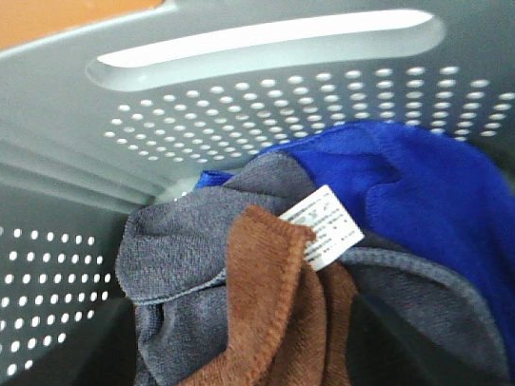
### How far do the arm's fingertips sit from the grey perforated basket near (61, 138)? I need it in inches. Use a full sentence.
The Euclidean distance from the gripper fingertips to the grey perforated basket near (61, 138) is 5.2 in.

